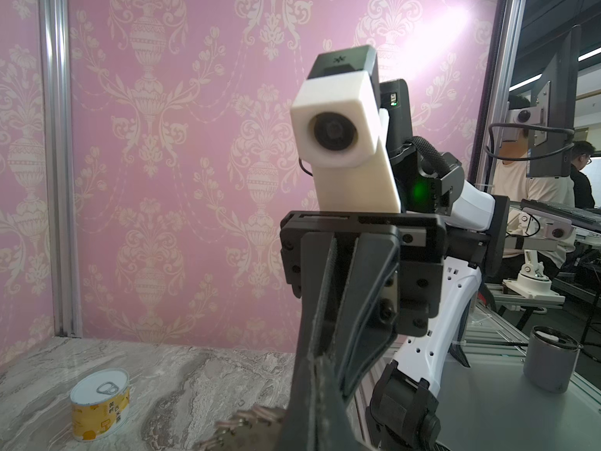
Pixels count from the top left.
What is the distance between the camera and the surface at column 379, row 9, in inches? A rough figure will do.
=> The surface at column 379, row 9 has a depth from the camera of 23 inches.
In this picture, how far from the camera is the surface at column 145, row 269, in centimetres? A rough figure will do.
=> From the viewpoint of this photo, the surface at column 145, row 269 is 71 centimetres away.
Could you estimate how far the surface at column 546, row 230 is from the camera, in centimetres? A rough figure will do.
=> The depth of the surface at column 546, row 230 is 63 centimetres.
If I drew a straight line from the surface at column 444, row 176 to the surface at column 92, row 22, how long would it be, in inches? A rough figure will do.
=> The direct distance between the surface at column 444, row 176 and the surface at column 92, row 22 works out to 32 inches.
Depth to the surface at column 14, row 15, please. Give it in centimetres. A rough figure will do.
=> The camera is separated from the surface at column 14, row 15 by 54 centimetres.
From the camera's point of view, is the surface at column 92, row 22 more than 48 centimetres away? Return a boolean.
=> True
